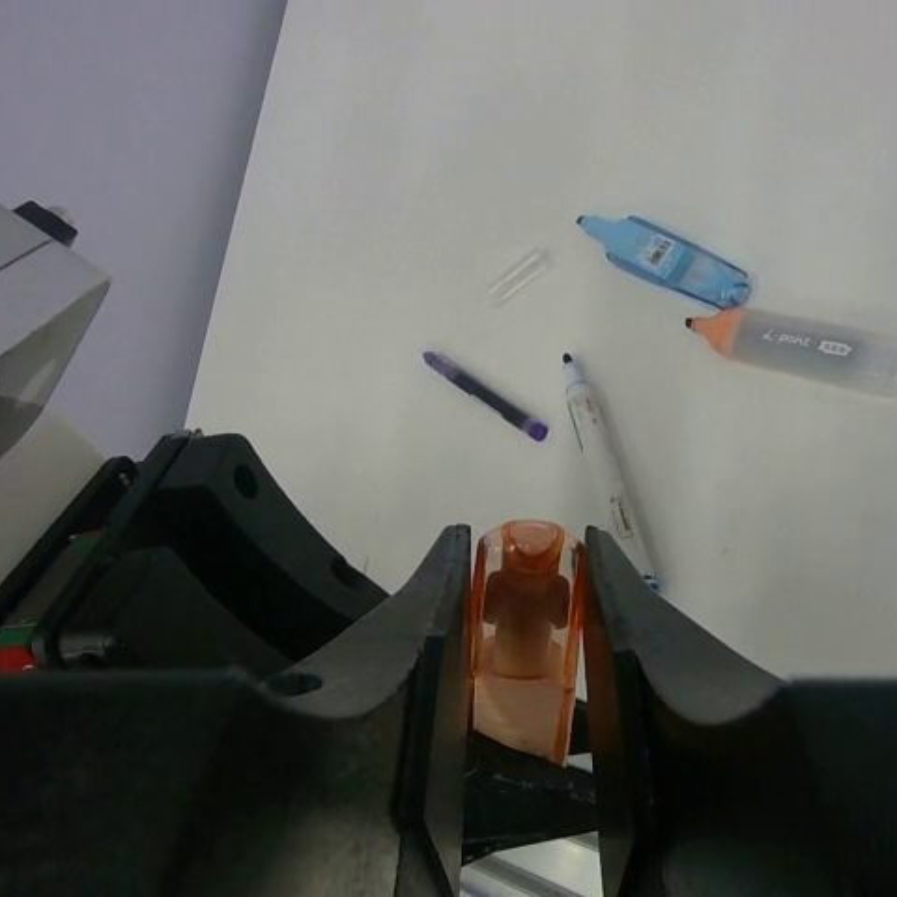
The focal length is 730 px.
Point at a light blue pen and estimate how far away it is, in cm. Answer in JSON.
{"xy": [666, 262], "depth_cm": 35.8}
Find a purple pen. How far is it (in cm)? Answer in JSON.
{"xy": [484, 393], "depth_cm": 41.9}
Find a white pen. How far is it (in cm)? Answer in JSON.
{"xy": [602, 466], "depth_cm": 35.5}
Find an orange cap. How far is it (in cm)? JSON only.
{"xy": [527, 645], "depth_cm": 14.7}
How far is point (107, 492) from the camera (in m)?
0.146
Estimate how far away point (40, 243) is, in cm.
10.7
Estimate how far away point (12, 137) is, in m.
0.570
